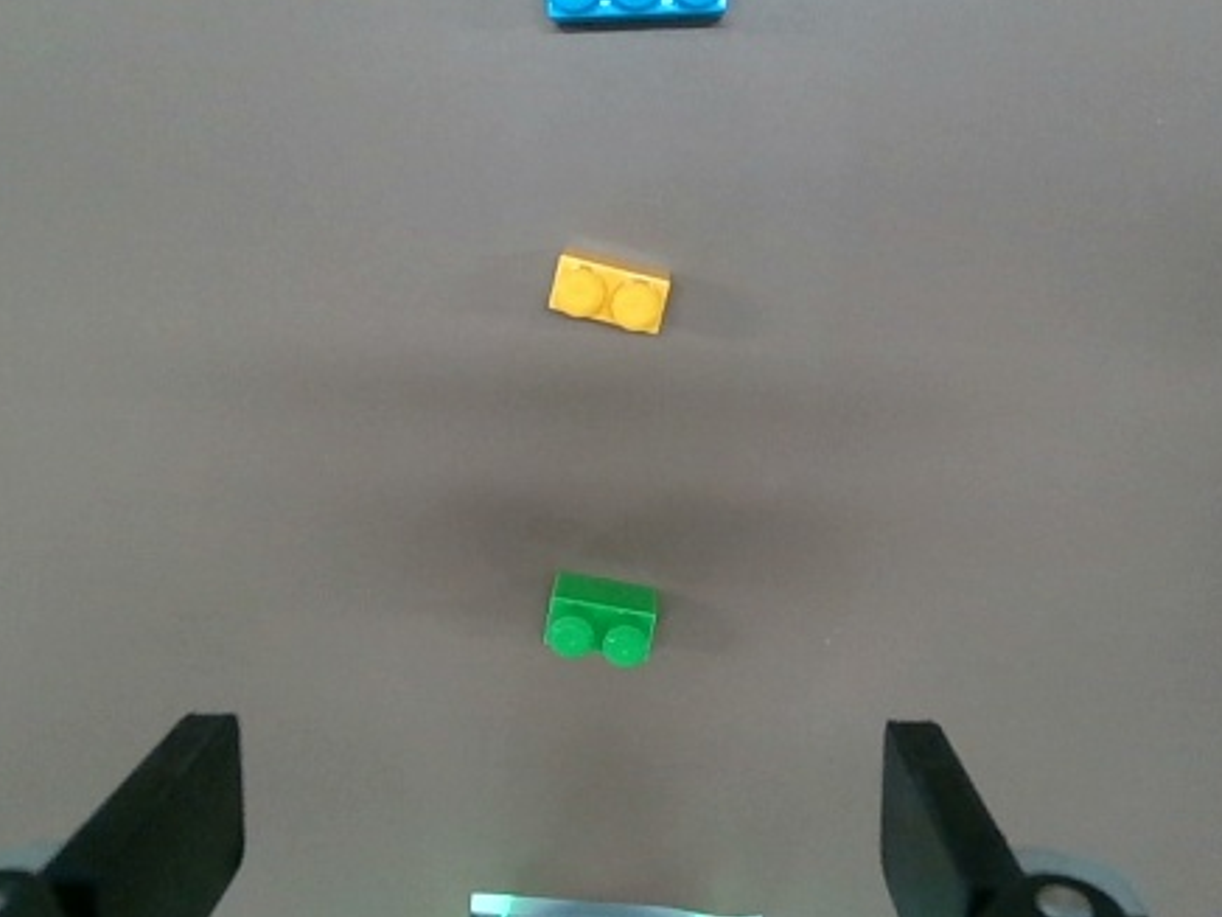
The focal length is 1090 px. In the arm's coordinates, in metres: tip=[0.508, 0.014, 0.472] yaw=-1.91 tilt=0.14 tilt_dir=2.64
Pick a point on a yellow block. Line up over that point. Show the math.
Yellow block: at (592, 290)
Spot straight below the gripper: (636, 251)
Error right in the picture: about -0.023 m
Error up in the picture: about -0.015 m
Picture right, in the arm's axes = (cos(yaw), sin(yaw)) = (cos(-1.91), sin(-1.91)) = (-0.333, -0.943)
Picture up, in the arm's axes = (-sin(yaw), cos(yaw)) = (0.943, -0.333)
Move = error right * picture right + error up * picture up = -0.023 * (-0.333, -0.943) + (-0.015) * (0.943, -0.333) = (-0.006, 0.027) m
Target = tip + move = (0.508, 0.014) + (-0.006, 0.027) = (0.502, 0.041) m
Distance to move = sqrt((-0.006)^2 + 0.027^2) = 0.028 m
Already lined up (within 0.02 m)? 0.028 >= 0.02, so no
